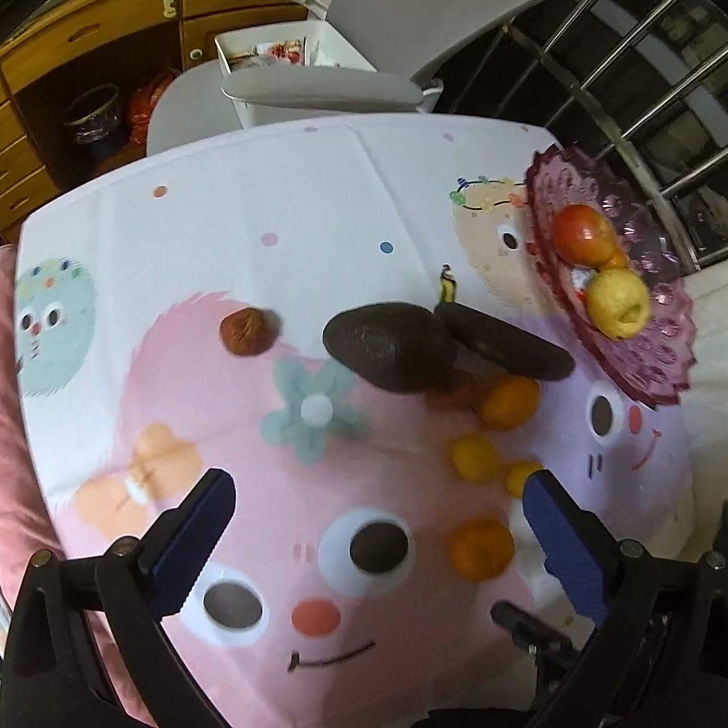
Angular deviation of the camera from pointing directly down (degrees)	18
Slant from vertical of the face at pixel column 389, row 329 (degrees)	73
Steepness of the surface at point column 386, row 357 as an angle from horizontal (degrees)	35
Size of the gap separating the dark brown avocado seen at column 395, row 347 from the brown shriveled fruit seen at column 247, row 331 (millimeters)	33
